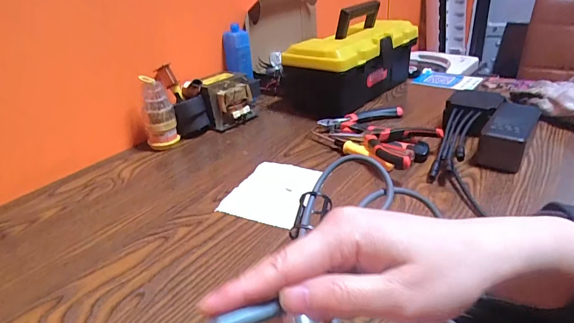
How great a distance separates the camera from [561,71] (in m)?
1.03

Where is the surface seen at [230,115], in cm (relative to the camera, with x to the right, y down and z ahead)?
(-10.1, -8.2, 67.5)

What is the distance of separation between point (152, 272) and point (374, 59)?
19.54 inches

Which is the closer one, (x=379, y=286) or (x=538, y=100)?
(x=379, y=286)

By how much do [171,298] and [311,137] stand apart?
1.136 feet

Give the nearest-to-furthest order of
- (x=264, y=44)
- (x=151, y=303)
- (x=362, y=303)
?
(x=362, y=303)
(x=151, y=303)
(x=264, y=44)

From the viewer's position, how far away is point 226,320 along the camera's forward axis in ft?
0.55

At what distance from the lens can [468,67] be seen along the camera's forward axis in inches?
41.61

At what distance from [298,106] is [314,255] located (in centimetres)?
63.5

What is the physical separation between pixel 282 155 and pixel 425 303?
421 mm

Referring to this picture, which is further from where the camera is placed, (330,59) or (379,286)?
(330,59)

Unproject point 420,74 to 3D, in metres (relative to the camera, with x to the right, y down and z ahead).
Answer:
(0.284, -0.184, 0.803)

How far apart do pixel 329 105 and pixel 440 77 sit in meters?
0.25

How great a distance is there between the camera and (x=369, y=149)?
527mm

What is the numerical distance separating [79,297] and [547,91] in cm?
70.8

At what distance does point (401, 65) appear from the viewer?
2.384 ft

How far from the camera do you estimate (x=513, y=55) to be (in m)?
1.34

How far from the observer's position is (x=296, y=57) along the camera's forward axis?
2.175ft

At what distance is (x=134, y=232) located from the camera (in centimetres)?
44.0

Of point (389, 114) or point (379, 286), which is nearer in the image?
point (379, 286)

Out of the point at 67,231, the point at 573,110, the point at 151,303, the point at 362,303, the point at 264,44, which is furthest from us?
the point at 264,44

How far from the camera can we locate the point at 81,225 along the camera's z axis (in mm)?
452

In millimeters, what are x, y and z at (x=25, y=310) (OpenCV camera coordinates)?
(-241, 137, 348)
